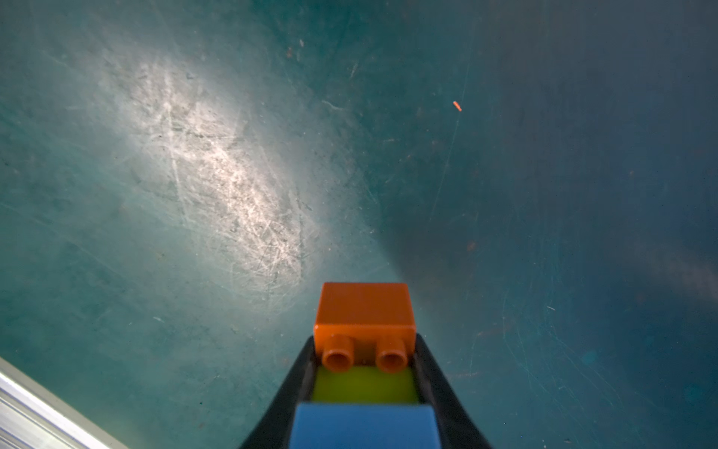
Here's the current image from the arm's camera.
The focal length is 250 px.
The spot at pixel <96, 212> lies at a distance from the orange brick at pixel <365, 307> of about 15 centimeters.
When the spot at pixel <571, 21> and the lime green brick at pixel <365, 384> are compared by distance to the camera, the closer is the lime green brick at pixel <365, 384>.
The blue brick at pixel <363, 425> is at a depth of 6 centimeters.
The camera is separated from the spot at pixel <277, 195> by 14 centimeters.
The camera is separated from the orange brick at pixel <365, 307> by 8 centimeters.
The depth at the spot at pixel <484, 255> is 16 centimeters.
From the lens, the spot at pixel <96, 212> is about 13 centimeters away.
